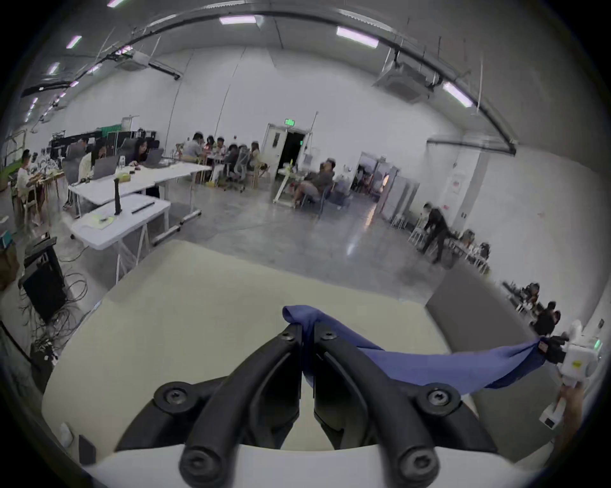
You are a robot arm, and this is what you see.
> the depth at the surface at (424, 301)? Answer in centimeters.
Approx. 230.1 cm
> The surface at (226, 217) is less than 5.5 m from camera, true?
Yes
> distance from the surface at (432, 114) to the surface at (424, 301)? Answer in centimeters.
Approx. 730.6 cm
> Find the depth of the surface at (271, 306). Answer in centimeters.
Approx. 86.1 cm
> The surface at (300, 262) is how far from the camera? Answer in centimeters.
Approx. 226.5 cm
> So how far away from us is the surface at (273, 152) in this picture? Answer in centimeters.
Approx. 595.7 cm
